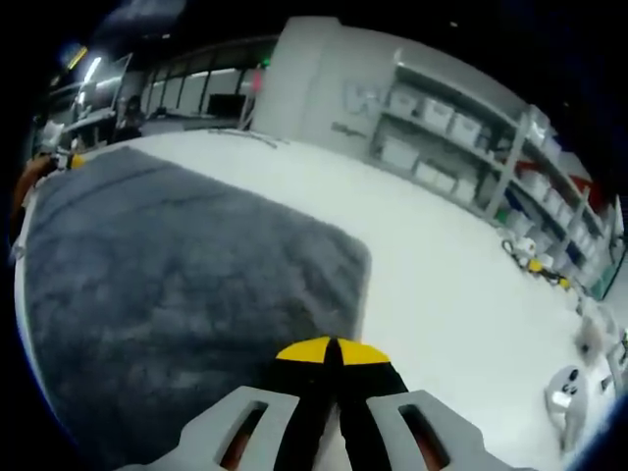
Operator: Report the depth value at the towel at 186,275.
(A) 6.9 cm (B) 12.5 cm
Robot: (B) 12.5 cm
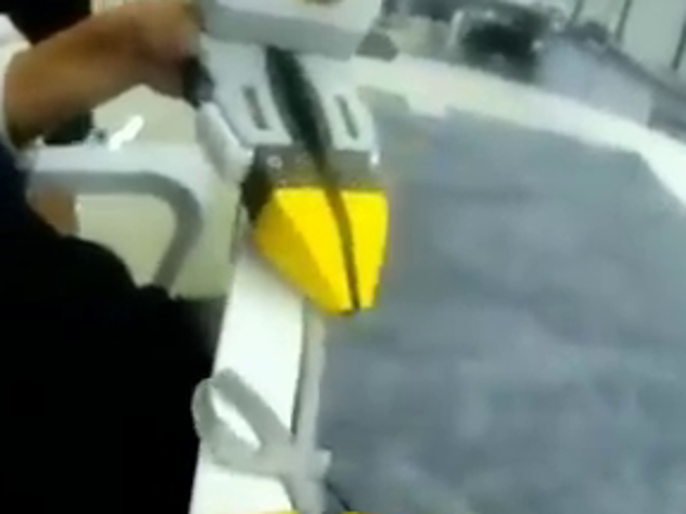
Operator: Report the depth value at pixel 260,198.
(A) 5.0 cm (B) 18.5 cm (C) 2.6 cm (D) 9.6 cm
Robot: (B) 18.5 cm
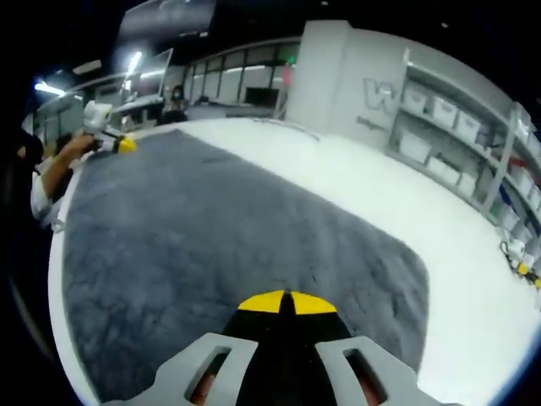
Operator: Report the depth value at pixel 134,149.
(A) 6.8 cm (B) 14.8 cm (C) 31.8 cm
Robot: (C) 31.8 cm
